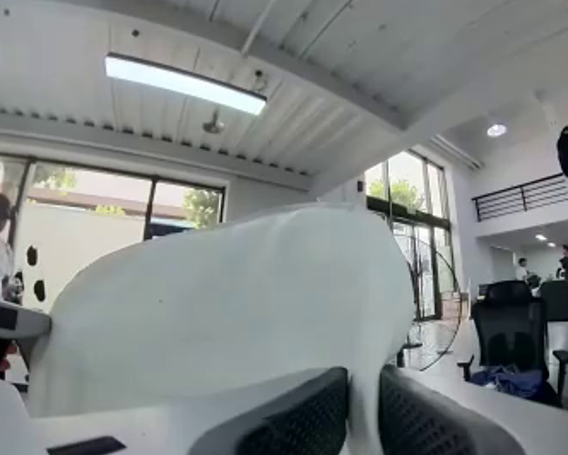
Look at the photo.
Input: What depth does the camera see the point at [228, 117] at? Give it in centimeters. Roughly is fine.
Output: Approx. 286 centimeters.
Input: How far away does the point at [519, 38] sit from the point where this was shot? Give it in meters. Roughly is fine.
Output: Approx. 1.20 meters.
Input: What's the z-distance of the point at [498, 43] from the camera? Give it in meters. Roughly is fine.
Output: Approx. 1.33 meters.
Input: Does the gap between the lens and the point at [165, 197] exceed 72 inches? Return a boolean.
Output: True
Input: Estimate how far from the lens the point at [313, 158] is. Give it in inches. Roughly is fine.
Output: Approx. 142 inches.
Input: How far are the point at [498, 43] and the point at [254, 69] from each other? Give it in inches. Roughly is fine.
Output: Approx. 81 inches.
